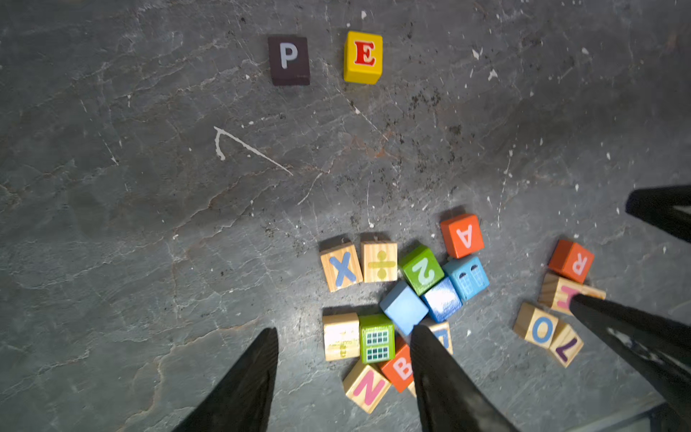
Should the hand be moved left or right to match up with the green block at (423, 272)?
right

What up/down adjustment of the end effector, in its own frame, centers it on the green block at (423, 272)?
down 5.3 centimetres

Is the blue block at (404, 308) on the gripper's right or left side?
right

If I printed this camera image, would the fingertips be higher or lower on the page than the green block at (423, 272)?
lower

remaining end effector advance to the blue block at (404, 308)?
roughly 8.5 centimetres

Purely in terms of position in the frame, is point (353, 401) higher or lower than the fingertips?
lower

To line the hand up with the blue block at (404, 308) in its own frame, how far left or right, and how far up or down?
right 5.1 centimetres and down 7.8 centimetres

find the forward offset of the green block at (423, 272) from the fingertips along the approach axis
roughly 9.9 centimetres

